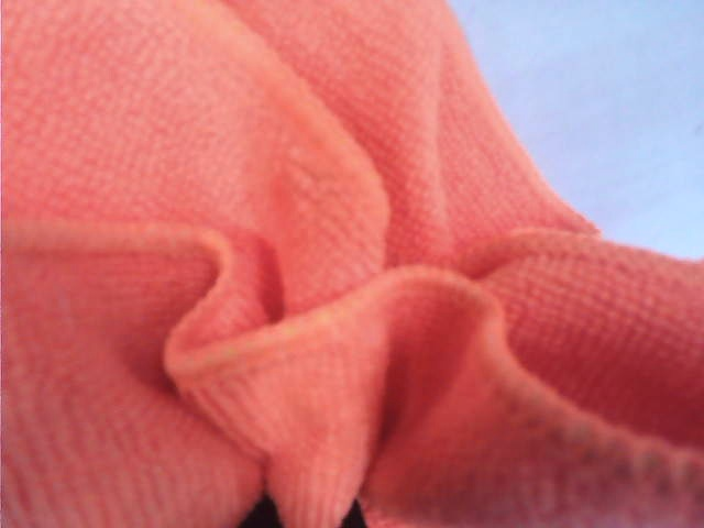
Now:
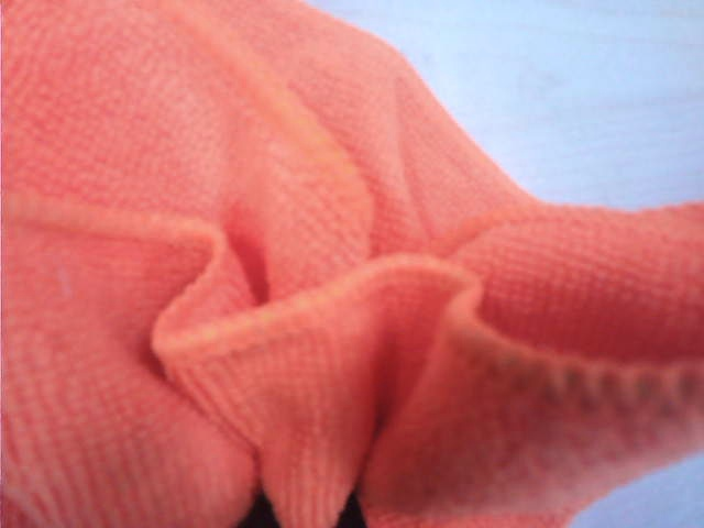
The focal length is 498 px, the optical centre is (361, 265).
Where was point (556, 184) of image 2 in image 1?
out of view
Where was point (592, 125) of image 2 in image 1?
out of view
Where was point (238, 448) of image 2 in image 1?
moved
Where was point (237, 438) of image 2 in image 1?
moved
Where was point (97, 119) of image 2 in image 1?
moved
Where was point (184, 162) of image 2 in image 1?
moved
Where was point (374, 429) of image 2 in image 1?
moved
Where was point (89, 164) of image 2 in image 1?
moved
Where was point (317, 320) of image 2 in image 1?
moved
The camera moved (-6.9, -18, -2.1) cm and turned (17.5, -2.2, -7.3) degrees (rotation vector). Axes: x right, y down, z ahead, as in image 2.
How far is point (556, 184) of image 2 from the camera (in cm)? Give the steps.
In image 1: out of view, so can't triangulate
Depth ≈ 12.6 cm
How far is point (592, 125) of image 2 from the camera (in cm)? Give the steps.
In image 1: out of view, so can't triangulate
Depth ≈ 13.0 cm
